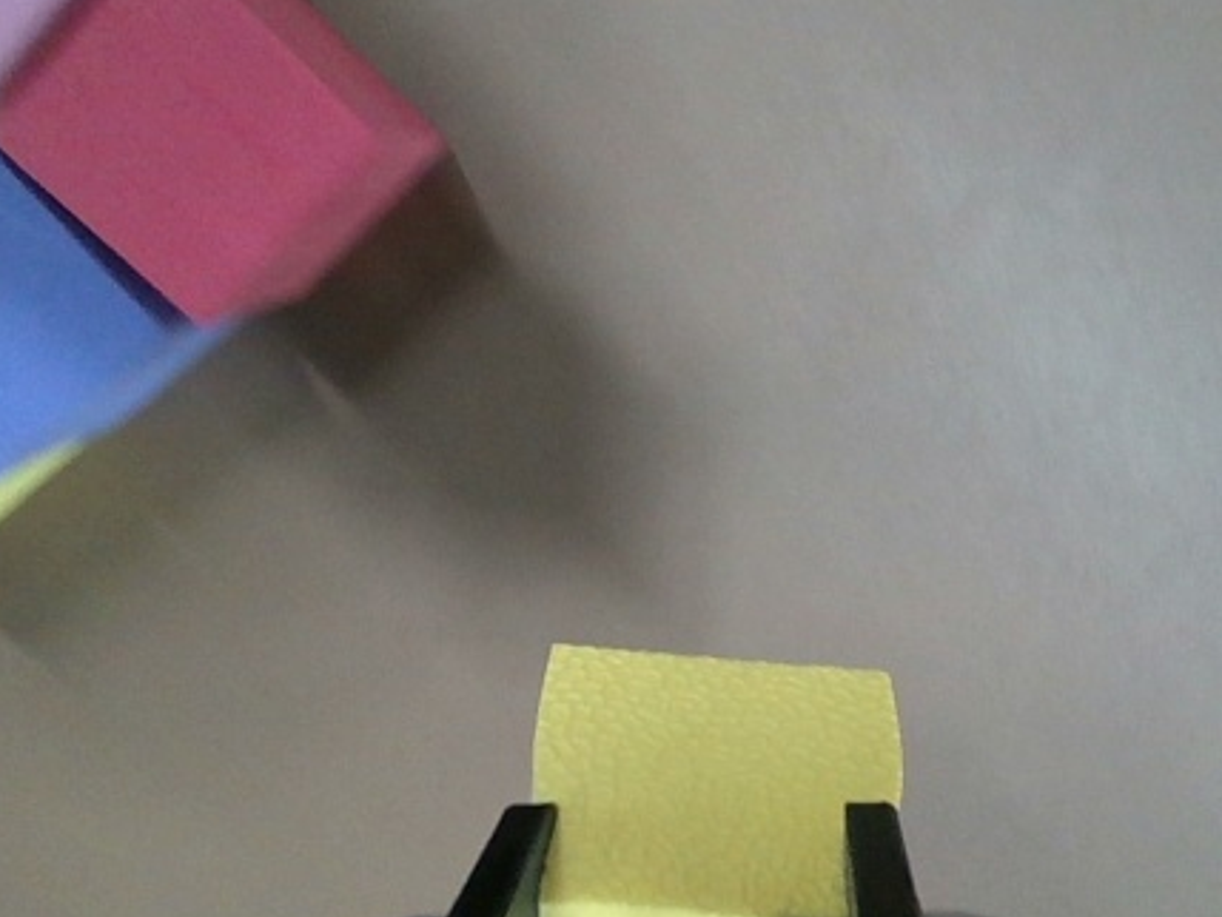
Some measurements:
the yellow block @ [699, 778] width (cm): 5.3
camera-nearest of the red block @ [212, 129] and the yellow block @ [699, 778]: yellow block
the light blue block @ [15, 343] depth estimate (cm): 24.4
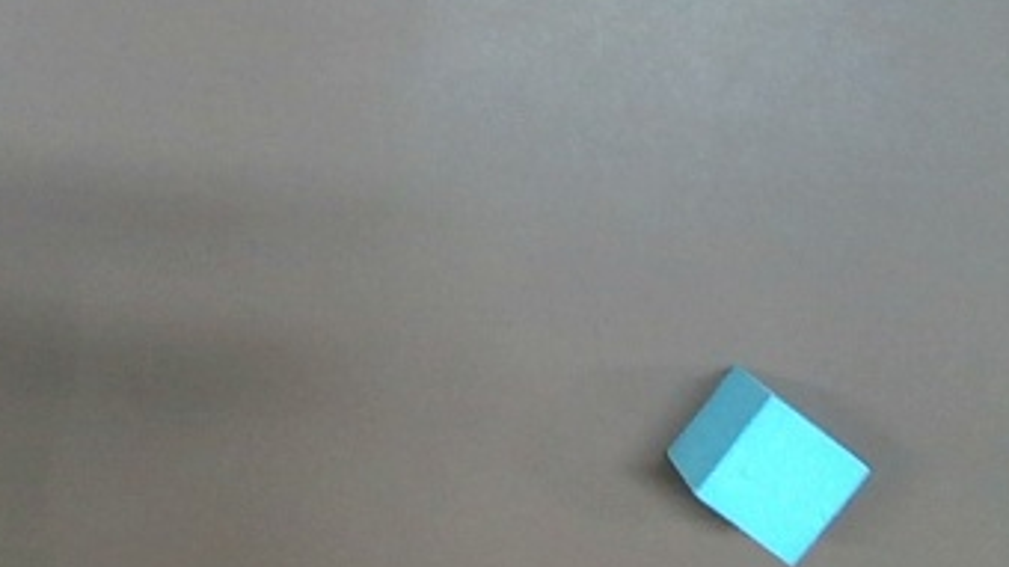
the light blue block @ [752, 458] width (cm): 7.7
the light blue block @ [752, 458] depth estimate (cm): 52.6
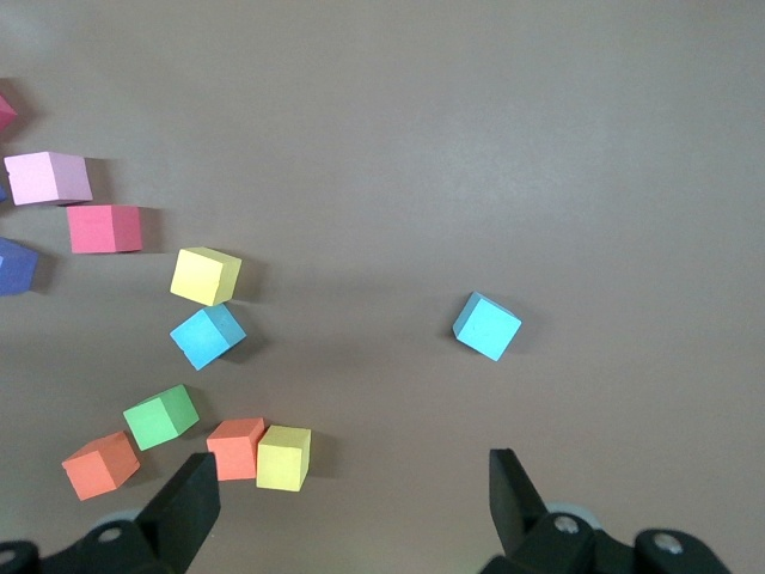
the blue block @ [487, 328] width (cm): 7.3
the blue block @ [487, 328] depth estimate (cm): 56.5
